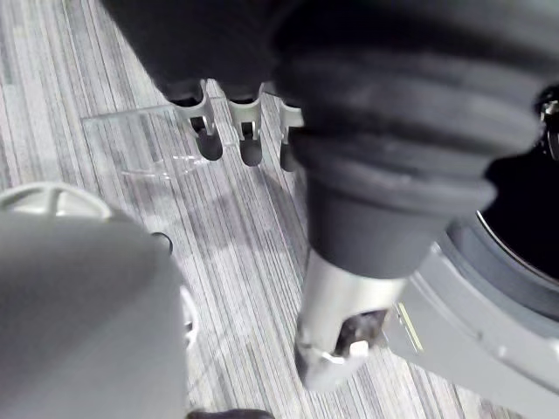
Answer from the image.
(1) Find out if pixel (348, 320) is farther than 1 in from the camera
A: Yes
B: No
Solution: A
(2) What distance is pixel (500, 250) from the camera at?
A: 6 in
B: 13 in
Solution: B
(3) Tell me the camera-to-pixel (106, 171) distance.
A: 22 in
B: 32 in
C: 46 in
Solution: A
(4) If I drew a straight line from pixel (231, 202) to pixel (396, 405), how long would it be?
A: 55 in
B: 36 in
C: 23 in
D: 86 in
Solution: C
